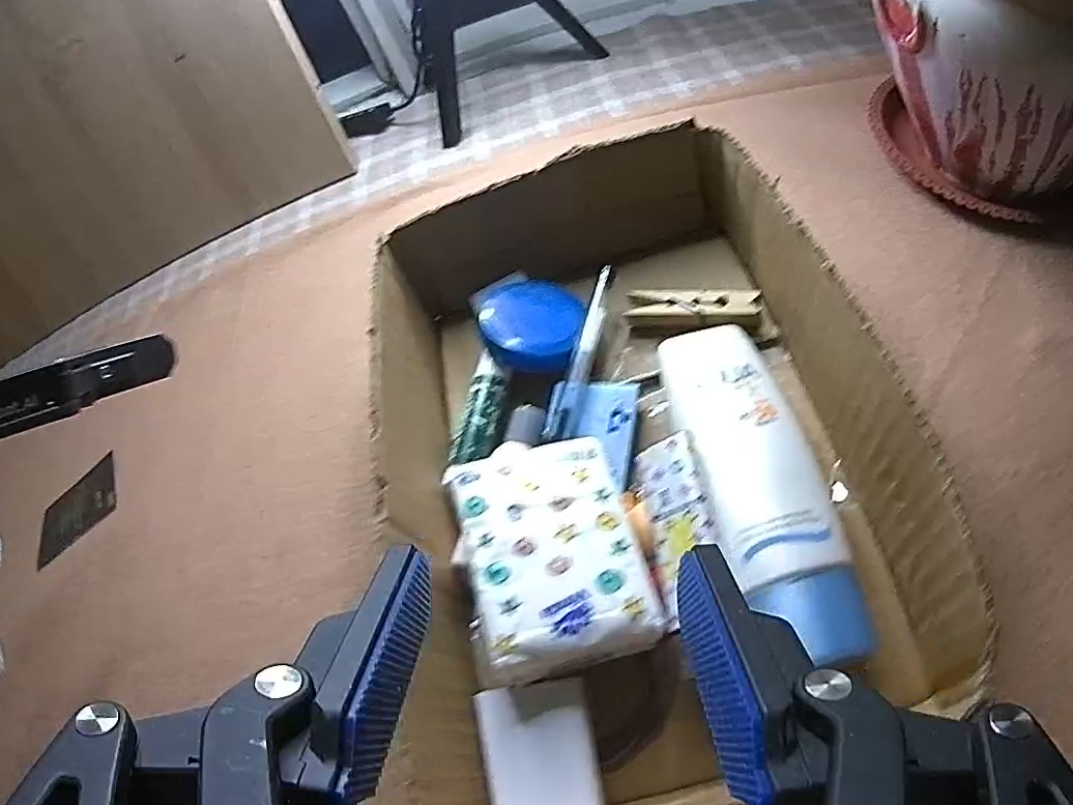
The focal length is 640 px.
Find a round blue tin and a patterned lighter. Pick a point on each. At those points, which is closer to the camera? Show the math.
Round blue tin: pixel (533, 323), depth ≈ 28.0 cm
Patterned lighter: pixel (673, 494), depth ≈ 21.0 cm
Compare the depths: 21.0 < 28.0
Closer to the camera: patterned lighter
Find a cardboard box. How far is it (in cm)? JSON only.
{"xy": [842, 368], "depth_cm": 21.6}
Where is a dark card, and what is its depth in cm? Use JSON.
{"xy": [77, 511], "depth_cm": 35.9}
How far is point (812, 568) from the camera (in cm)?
18.3
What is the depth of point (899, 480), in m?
0.189
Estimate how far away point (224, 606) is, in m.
0.284
